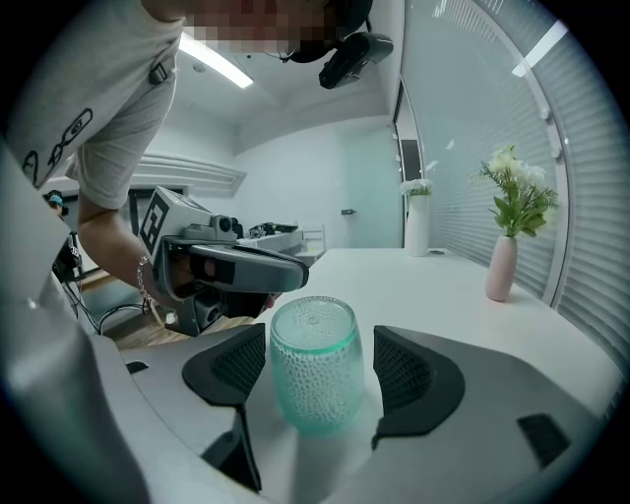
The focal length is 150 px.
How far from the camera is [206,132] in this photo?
1.992 metres

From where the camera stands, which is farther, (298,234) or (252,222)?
(252,222)

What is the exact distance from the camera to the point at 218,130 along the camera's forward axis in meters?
2.203

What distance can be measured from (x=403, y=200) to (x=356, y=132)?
1257mm

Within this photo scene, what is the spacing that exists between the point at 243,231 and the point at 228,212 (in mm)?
545

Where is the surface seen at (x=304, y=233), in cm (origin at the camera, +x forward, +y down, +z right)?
(255.6, -32.9, -18.5)

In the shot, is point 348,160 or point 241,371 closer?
point 241,371

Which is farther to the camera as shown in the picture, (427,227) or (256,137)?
(256,137)

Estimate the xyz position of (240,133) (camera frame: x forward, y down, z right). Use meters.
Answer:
(2.558, -2.638, -1.646)

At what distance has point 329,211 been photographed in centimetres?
231.7

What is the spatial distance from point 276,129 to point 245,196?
1.461m

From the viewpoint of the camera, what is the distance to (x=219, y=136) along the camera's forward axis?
226.8cm

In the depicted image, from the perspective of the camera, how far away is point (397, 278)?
372mm

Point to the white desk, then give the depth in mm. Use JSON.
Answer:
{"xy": [433, 284], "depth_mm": 307}

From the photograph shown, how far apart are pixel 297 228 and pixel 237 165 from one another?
6.894 ft

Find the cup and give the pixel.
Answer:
(313, 344)

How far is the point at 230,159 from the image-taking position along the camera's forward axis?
2.664 metres

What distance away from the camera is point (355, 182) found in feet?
6.797

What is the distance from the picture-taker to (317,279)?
1.363 ft
